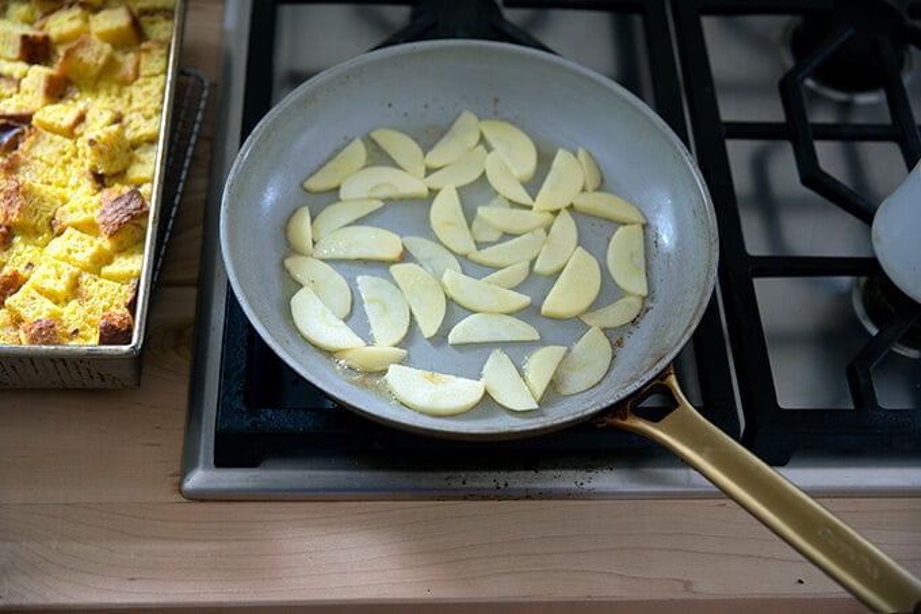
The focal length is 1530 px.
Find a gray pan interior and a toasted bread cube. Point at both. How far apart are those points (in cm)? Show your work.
Gray pan interior: at (423, 114), depth ≈ 101.5 cm
Toasted bread cube: at (80, 250), depth ≈ 90.5 cm
Gap across the image ≈ 22.1 cm
Depth gap = 101.5 - 90.5 = 11.0 cm
Straight-line distance = sqrt(gap across the image^2 + depth gap^2) = sqrt(22.1^2 + 11.0^2) = 24.7 cm
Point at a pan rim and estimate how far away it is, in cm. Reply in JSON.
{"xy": [447, 426], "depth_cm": 82.6}
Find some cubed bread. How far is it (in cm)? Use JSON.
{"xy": [84, 58], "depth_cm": 97.7}
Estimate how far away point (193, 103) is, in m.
1.018
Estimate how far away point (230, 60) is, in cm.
104.2
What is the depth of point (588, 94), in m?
1.001
